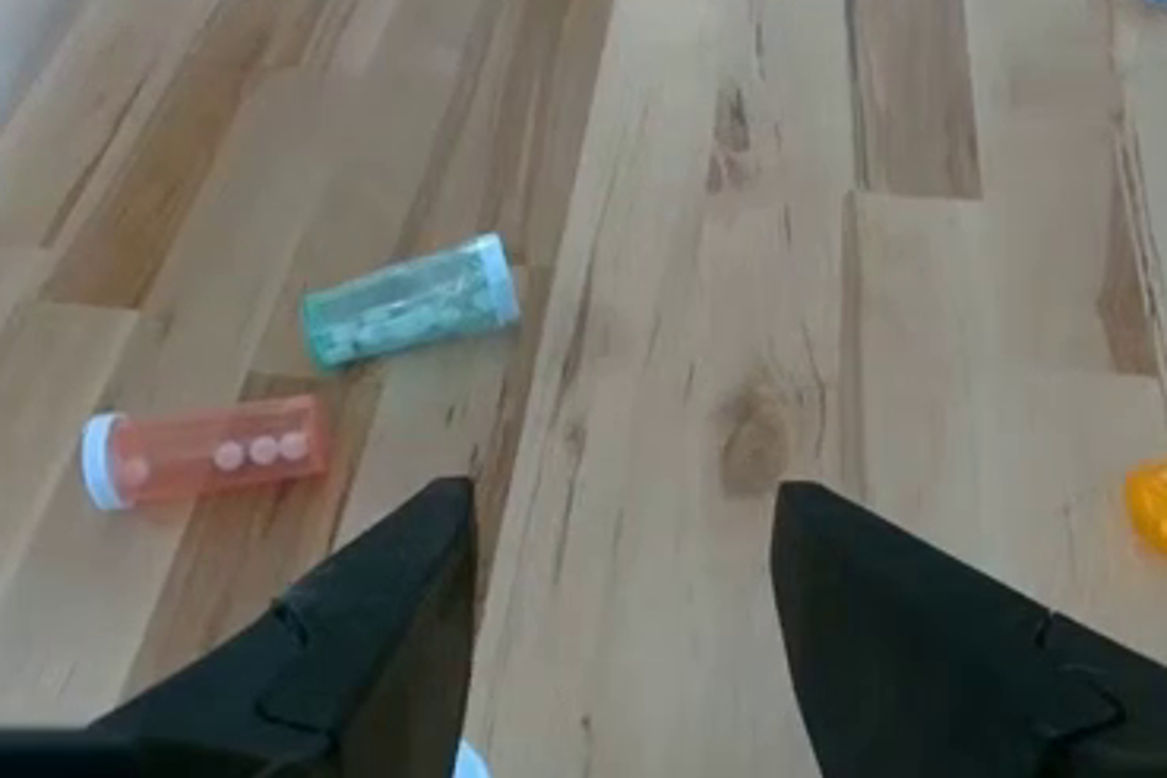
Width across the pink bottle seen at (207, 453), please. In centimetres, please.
2.2 cm.
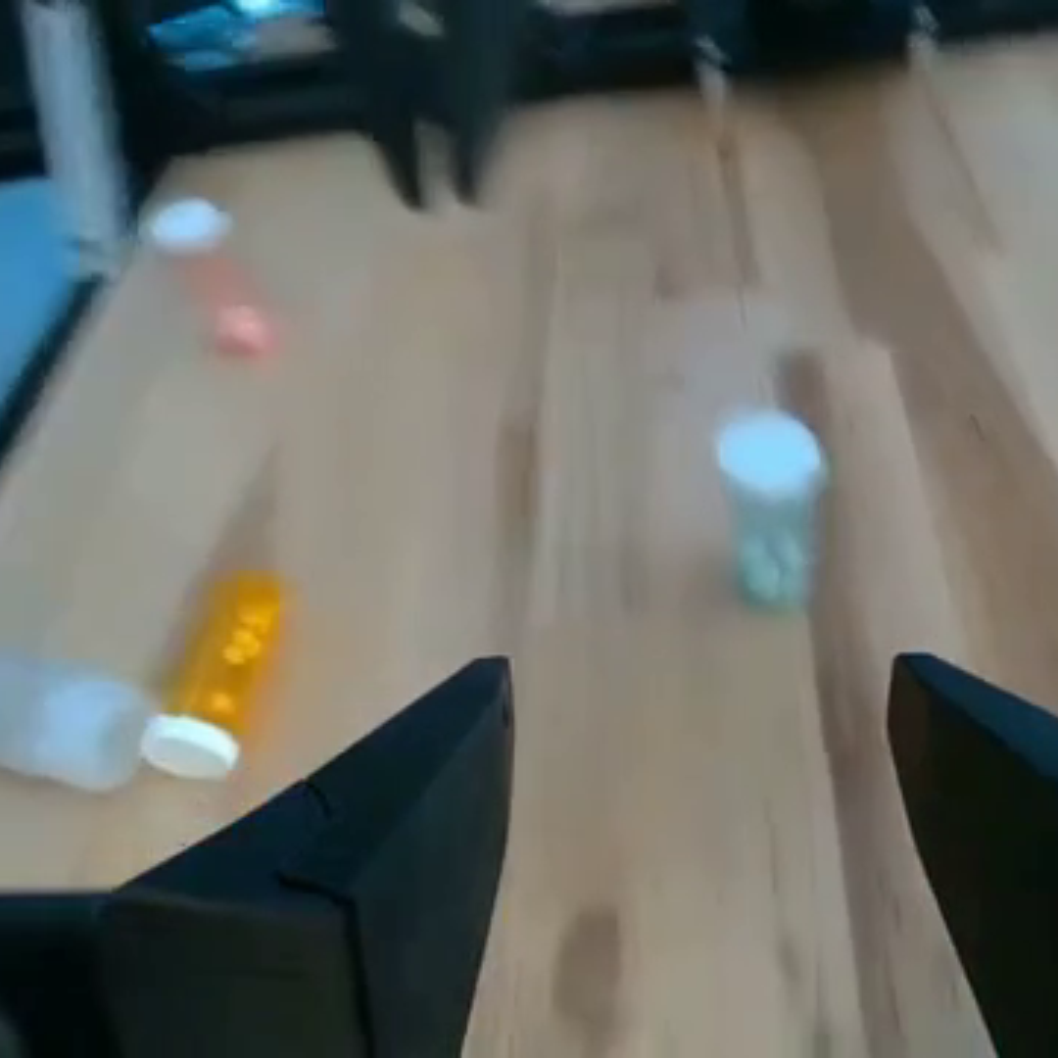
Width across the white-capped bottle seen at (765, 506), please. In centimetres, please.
2.2 cm.
